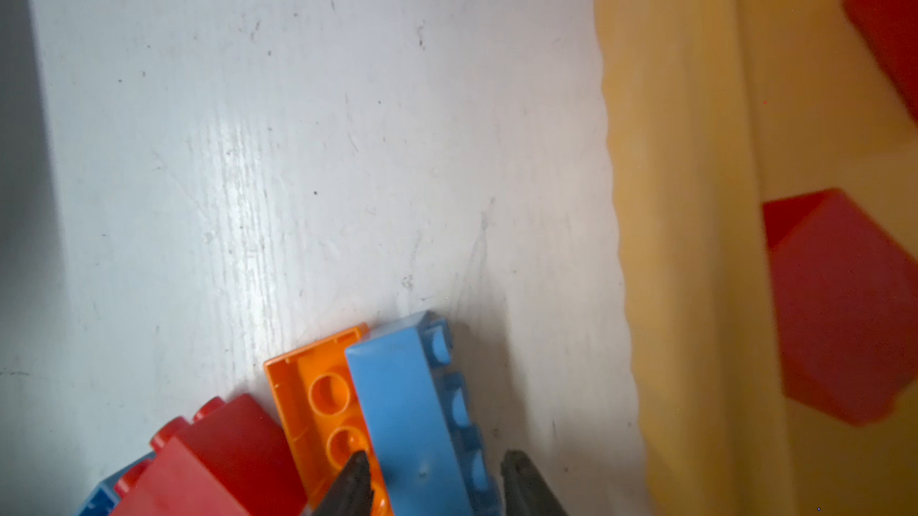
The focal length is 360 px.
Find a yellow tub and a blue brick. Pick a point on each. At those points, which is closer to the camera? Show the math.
Yellow tub: at (775, 469), depth ≈ 4.9 cm
Blue brick: at (424, 433), depth ≈ 8.8 cm
Compare the depths: 4.9 < 8.8
Closer: yellow tub
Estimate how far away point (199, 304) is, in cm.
12.6
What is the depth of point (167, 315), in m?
0.13
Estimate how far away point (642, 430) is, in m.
0.11
